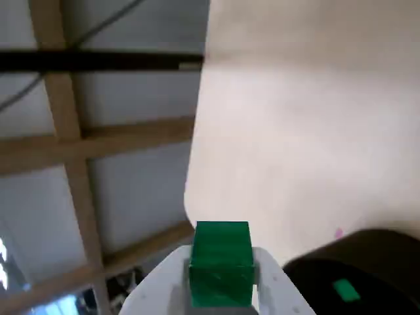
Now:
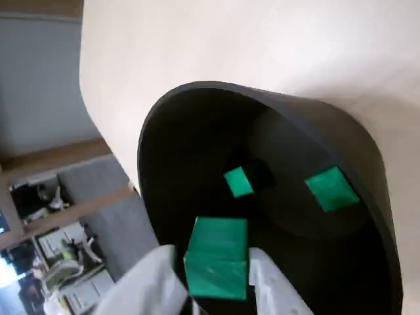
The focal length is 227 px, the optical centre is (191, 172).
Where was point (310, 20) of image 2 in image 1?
[344, 176]
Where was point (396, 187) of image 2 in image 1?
out of view
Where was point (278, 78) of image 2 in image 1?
[333, 207]
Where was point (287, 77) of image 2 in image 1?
[339, 207]
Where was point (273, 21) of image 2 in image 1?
[318, 175]
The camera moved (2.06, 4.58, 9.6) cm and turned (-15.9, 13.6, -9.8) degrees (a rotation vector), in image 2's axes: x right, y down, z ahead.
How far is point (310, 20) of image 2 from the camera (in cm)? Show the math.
Match in image 1: (344, 176)
Lens distortion: small
Without the rotation = (344, 176) rotated by (15.9, -13.6, 9.8) degrees = (280, 135)
Disparity in y = 135 − 20 = 115 px
Pixels from centre = 135 − 172 = -37 px
Depth = (focal length × move down − pixels from centre × move ahead) ÷ disparity = (227 × 4.58 − (-37) × 9.6) ÷ 115 = (1039.66 − (-355.2)) ÷ 115 = 1394.86 ÷ 115 = 12.1 cm
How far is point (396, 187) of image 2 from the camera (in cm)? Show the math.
Match in image 1: out of view, so can't triangulate
Estimated depth ≈ 11.6 cm
